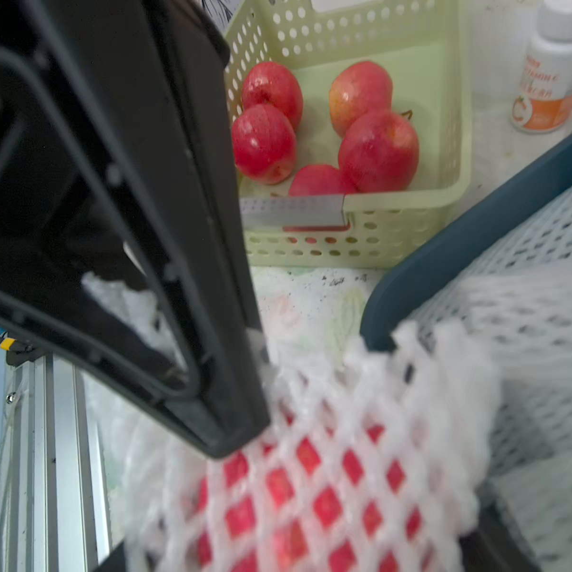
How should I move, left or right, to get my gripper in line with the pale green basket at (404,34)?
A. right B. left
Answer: A
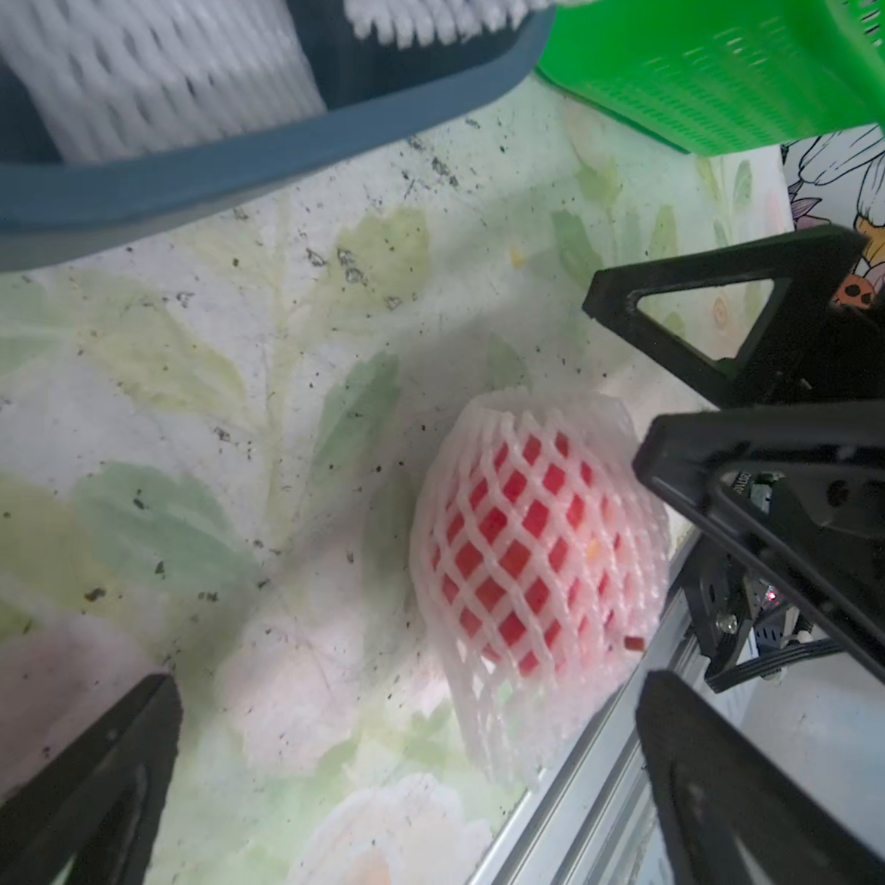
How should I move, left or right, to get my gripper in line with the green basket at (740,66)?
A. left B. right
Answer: B
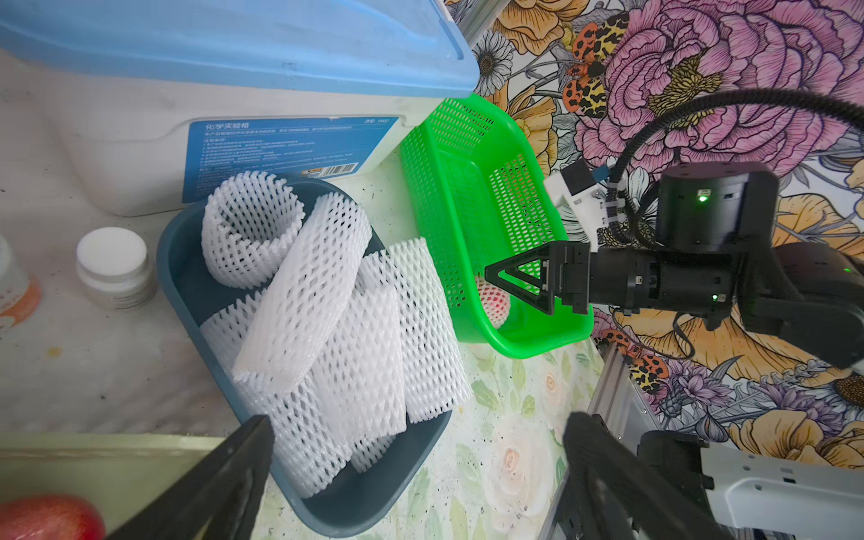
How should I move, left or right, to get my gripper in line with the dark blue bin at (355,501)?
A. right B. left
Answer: B
